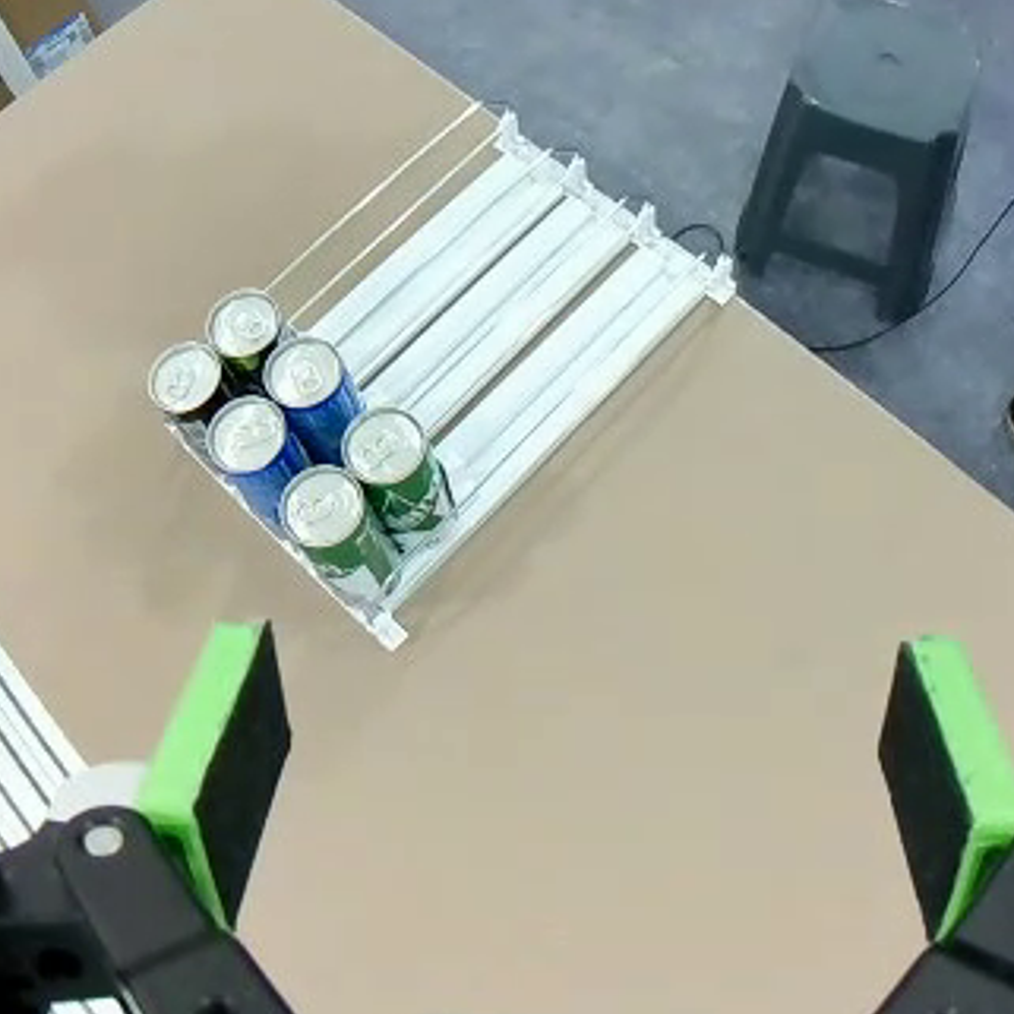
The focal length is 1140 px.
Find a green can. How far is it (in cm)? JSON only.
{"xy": [390, 456], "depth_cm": 67.5}
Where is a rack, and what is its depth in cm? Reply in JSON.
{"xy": [529, 295], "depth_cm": 88.2}
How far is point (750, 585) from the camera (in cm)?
76.5
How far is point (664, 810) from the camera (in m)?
0.70
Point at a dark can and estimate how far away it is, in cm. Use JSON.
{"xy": [311, 390], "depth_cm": 69.9}
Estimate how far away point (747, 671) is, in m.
0.74
